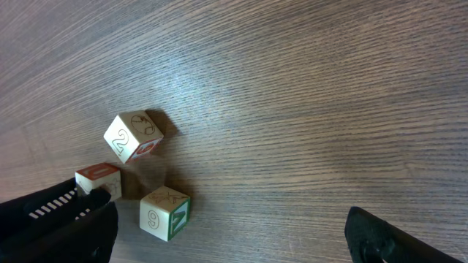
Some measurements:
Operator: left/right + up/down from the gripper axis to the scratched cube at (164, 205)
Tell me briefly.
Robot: It's 54 mm to the left and 63 mm down.
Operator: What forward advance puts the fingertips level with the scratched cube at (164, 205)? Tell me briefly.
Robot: I'd say 76 mm.
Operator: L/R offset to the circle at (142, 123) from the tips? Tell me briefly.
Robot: 74 mm to the left, approximately.
